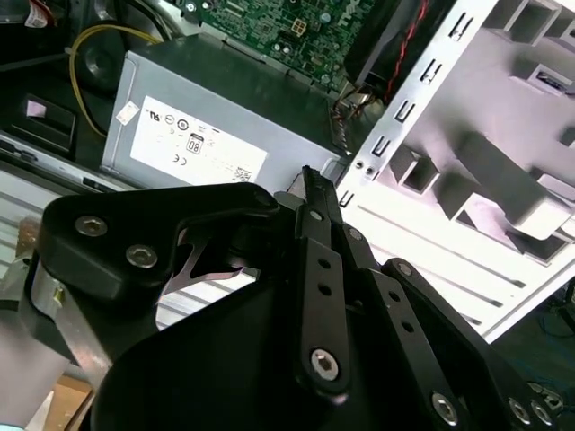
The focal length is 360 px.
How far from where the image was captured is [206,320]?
0.232ft

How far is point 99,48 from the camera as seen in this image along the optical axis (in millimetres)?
336

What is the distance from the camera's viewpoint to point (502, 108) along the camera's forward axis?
0.335m

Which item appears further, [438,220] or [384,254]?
[384,254]

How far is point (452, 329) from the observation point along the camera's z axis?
9.6 centimetres

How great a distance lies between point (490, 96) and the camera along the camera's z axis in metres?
0.331

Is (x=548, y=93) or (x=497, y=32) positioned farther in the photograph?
(x=548, y=93)

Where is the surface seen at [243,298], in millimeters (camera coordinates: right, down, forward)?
(-10, 19, 81)

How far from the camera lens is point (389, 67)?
185 millimetres

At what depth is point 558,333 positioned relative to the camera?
5.156 feet

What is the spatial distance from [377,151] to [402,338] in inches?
5.36

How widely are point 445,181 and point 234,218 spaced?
33.4cm

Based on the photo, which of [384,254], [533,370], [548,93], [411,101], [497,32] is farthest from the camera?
[533,370]

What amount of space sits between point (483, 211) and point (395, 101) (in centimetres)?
27.2

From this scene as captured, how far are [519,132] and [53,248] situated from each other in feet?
1.306

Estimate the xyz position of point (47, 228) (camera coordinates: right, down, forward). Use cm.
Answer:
(-4.8, 0.3, 7.1)

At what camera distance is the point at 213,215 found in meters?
0.098

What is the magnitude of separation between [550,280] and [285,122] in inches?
16.78

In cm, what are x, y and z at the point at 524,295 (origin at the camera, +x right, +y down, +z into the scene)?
(31.0, 10.8, 45.9)

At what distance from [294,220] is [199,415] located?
74 millimetres

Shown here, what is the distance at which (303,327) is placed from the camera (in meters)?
0.069

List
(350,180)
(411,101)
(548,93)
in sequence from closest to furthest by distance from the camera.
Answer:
(411,101), (350,180), (548,93)
